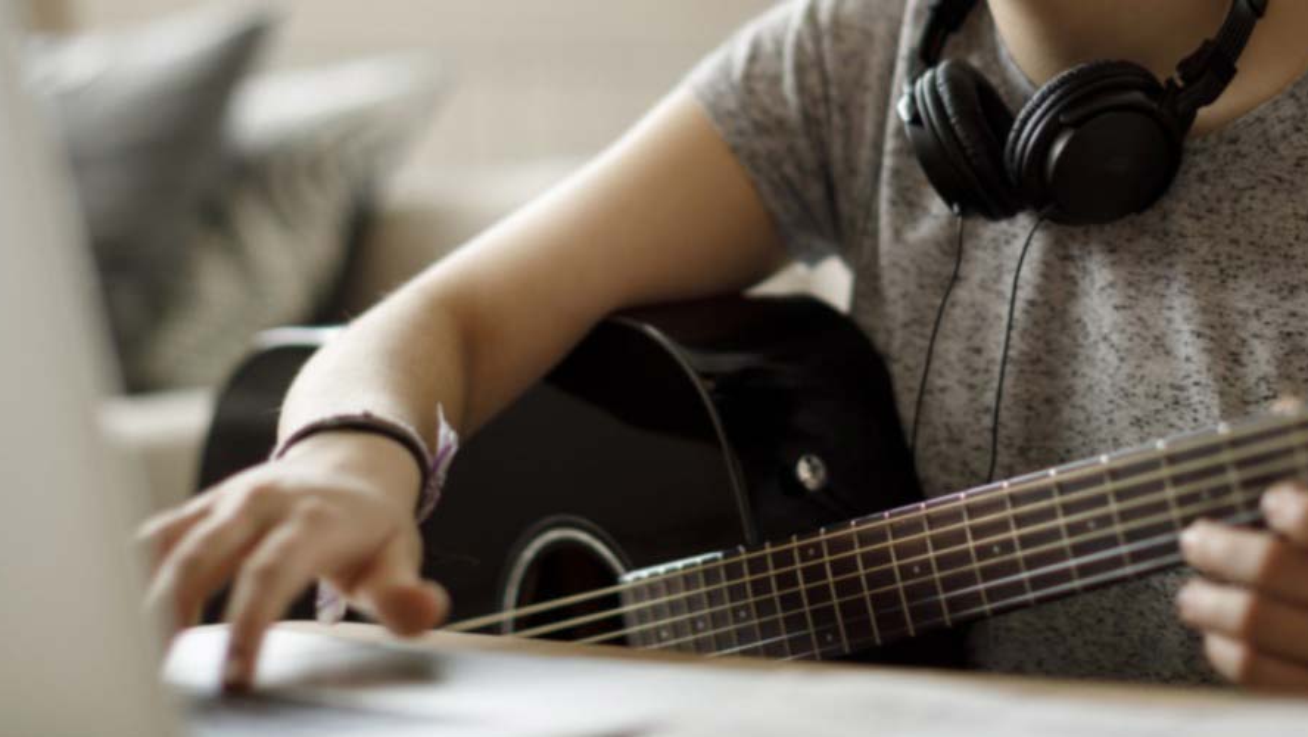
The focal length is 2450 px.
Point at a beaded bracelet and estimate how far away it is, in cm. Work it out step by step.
Pixel: (395, 435)
Edge pixels: (301, 426), (451, 463)
Size in the image = sqrt((451 - 301)^2 + (463 - 426)^2) = 154 px
Physical size ≈ 7.0 cm
Depth = focal length * physical size / size in the image = 2450 * 7.0 / 154 = 111.4 cm
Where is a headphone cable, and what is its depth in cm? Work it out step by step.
Pixel: (1008, 344)
Edge pixels: (983, 481), (1039, 215)
Size in the image = sqrt((1039 - 983)^2 + (481 - 215)^2) = 272 px
Physical size ≈ 12.8 cm
Depth = focal length * physical size / size in the image = 2450 * 12.8 / 272 = 115.3 cm
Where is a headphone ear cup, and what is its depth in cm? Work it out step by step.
Pixel: (1093, 145)
Edge pixels: (1017, 189), (1164, 106)
Size in the image = sqrt((1164 - 1017)^2 + (189 - 106)^2) = 169 px
Physical size ≈ 7.2 cm
Depth = focal length * physical size / size in the image = 2450 * 7.2 / 169 = 104.4 cm
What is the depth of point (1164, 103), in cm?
104.6
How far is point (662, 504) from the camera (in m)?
1.199
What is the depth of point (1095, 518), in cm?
95.8
